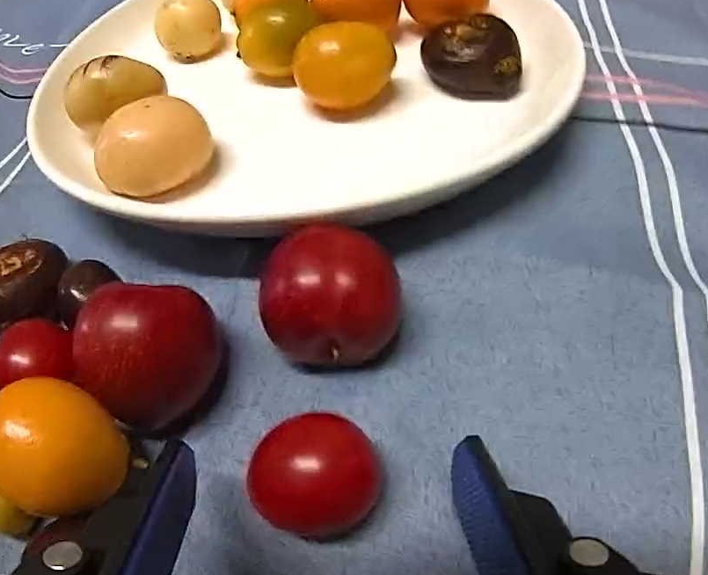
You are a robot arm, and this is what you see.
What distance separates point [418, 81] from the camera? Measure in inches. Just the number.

9.2

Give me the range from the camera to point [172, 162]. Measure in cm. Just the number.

18.4

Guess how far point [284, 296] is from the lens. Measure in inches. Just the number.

5.5

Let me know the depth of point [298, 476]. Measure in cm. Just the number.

11.3

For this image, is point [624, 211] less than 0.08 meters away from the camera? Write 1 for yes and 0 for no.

0

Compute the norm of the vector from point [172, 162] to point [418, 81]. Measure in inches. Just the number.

4.6

